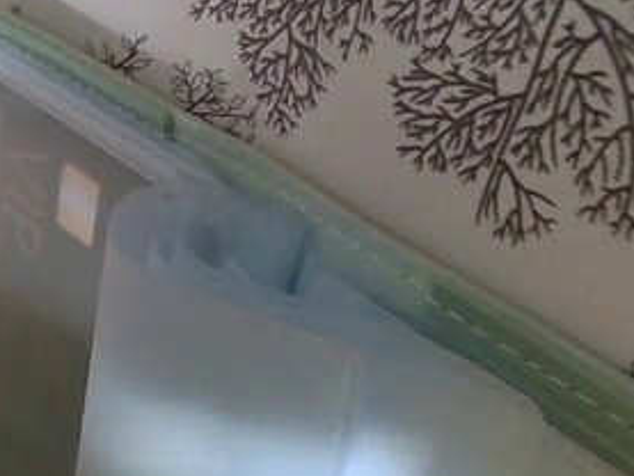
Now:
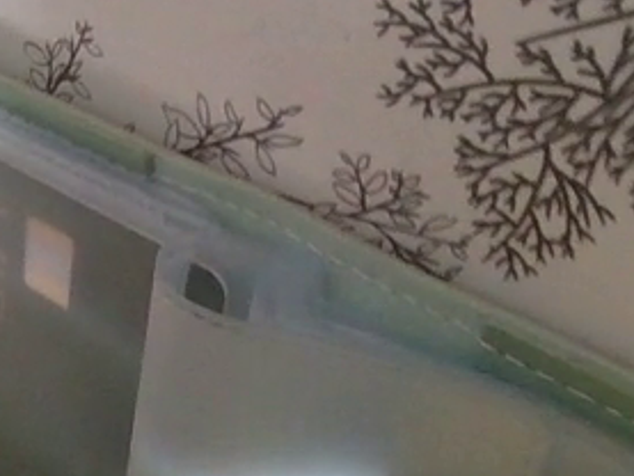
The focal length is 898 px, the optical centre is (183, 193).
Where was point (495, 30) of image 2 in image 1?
out of view
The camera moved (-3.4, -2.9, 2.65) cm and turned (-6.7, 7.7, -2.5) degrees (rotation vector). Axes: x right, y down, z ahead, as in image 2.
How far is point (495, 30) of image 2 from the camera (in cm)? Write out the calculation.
In image 1: out of view, so can't triangulate
Depth by eye ≈ 8.2 cm
